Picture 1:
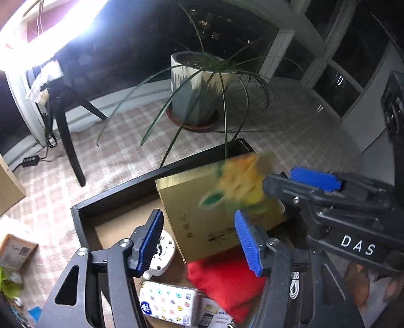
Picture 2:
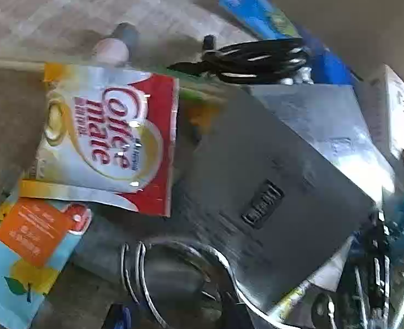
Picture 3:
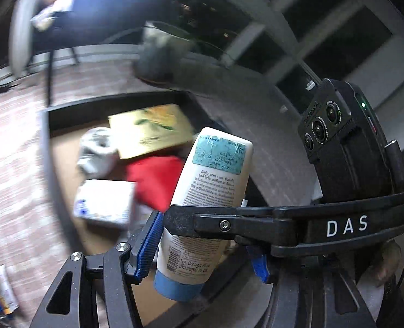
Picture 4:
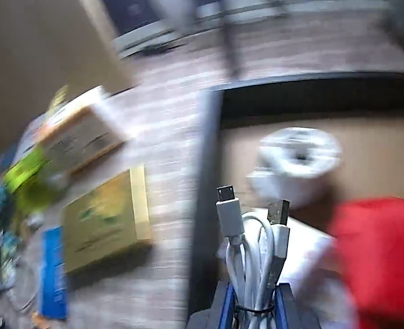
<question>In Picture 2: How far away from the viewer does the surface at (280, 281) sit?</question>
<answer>5 inches</answer>
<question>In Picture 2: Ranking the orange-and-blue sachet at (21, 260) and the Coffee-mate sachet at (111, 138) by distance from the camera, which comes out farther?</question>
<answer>the Coffee-mate sachet</answer>
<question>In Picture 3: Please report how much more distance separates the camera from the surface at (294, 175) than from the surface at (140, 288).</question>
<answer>17 inches</answer>
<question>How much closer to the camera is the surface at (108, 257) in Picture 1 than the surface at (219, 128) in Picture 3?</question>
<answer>11 inches</answer>
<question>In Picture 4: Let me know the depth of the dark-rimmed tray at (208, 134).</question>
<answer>10 inches</answer>
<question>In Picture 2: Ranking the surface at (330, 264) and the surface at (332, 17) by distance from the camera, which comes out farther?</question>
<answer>the surface at (332, 17)</answer>
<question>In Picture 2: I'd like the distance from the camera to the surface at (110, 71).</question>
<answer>5 inches</answer>
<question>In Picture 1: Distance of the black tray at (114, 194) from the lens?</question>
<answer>7 inches</answer>
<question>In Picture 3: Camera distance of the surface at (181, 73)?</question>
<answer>20 inches</answer>
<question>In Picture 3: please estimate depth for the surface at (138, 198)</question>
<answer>8 inches</answer>
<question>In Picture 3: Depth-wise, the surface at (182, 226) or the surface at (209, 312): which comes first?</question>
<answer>the surface at (182, 226)</answer>
